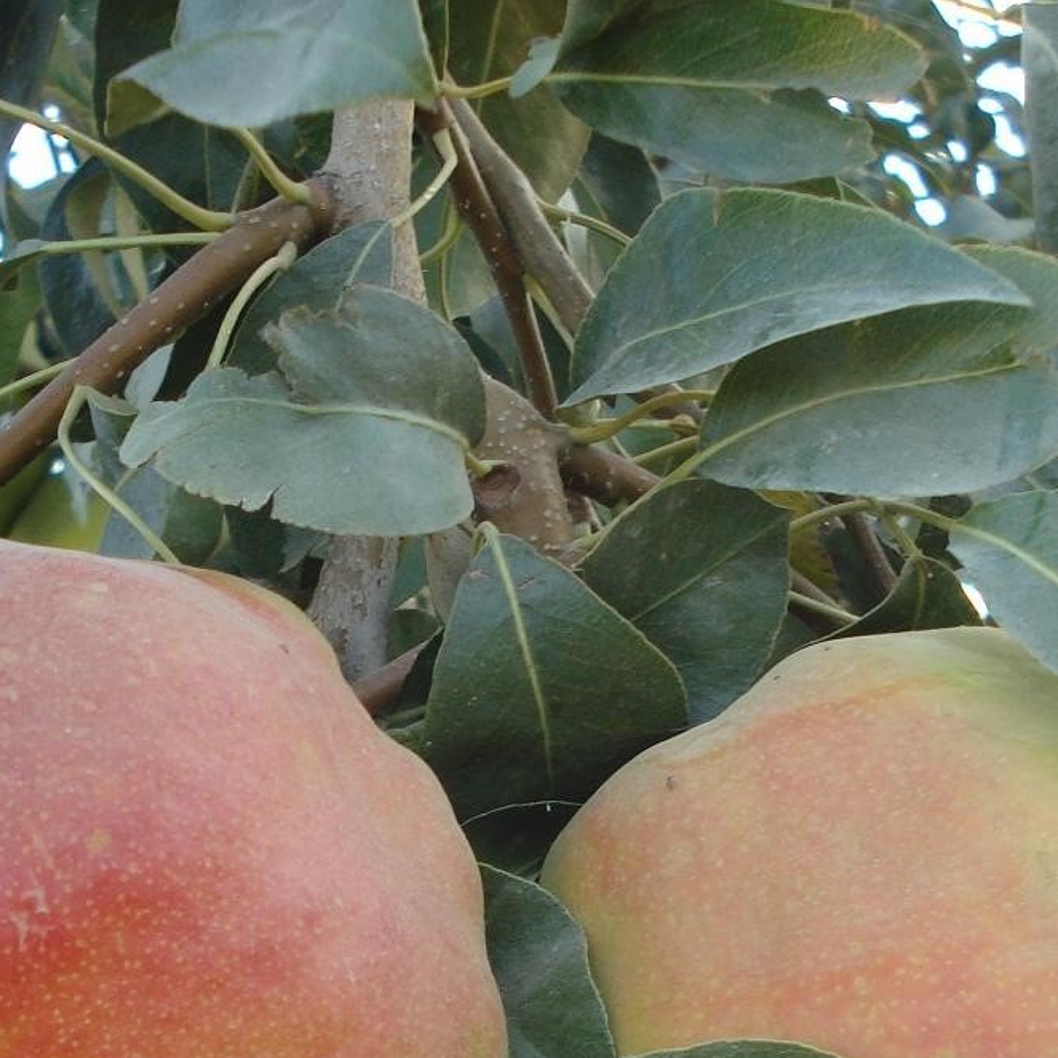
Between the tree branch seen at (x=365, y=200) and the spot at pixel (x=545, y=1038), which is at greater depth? It's the tree branch seen at (x=365, y=200).
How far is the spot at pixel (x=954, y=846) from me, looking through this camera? Depth: 33.1 cm.
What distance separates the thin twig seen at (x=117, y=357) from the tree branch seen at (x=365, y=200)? Just about 3.8 cm.
